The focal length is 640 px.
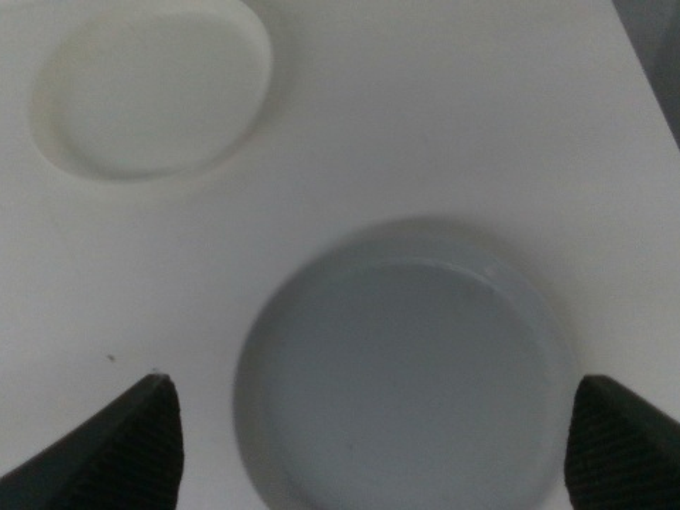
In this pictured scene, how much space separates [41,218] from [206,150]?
0.393 feet

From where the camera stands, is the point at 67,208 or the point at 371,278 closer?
the point at 371,278

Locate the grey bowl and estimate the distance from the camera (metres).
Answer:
[403, 383], 0.359 metres

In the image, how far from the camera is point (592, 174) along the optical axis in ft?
1.33

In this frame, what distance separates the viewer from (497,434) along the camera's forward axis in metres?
0.34

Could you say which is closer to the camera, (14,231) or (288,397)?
(288,397)

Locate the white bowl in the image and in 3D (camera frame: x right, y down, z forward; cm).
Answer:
(155, 92), at (-13.8, -12.1, 47.9)

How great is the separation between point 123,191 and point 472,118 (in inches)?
9.58

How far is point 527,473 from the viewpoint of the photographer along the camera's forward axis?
33.3cm

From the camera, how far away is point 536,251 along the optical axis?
0.39m

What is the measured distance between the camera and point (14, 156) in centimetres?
46.2

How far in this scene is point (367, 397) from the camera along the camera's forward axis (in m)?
0.36

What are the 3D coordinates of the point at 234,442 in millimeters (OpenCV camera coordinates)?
(-59, 105, 358)

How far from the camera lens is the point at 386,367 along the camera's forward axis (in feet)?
1.19

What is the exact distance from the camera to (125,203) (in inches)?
17.31

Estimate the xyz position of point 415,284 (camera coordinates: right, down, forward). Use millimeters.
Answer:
(45, 17, 384)

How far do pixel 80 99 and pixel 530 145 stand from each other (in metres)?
0.33

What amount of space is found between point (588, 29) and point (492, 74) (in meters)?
0.08

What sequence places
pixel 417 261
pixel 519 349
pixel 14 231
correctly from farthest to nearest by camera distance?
pixel 14 231, pixel 417 261, pixel 519 349
